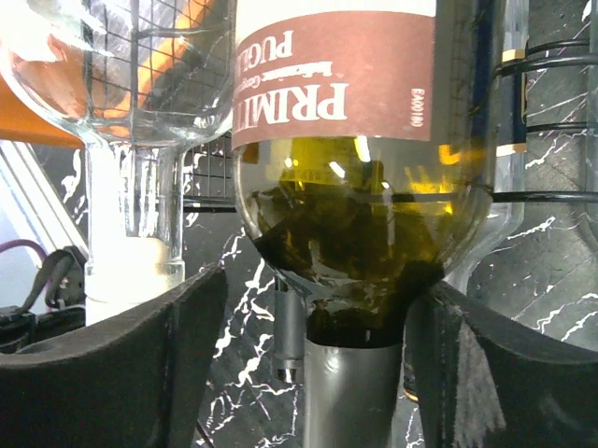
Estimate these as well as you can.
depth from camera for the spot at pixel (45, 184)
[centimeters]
50.0 centimeters.

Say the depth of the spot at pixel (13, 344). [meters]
0.345 meters.

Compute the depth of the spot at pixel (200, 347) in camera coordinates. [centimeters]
12.7 centimeters.

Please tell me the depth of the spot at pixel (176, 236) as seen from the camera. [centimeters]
15.4 centimeters.

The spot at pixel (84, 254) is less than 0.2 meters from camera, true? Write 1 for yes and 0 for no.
0

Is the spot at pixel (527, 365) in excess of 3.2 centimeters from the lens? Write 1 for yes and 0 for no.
1

